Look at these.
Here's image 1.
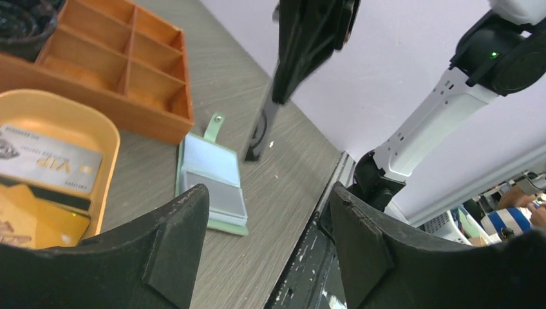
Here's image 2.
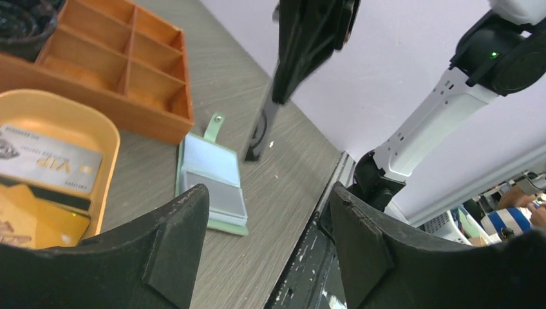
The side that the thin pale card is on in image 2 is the left.
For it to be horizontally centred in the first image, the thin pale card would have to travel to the right.
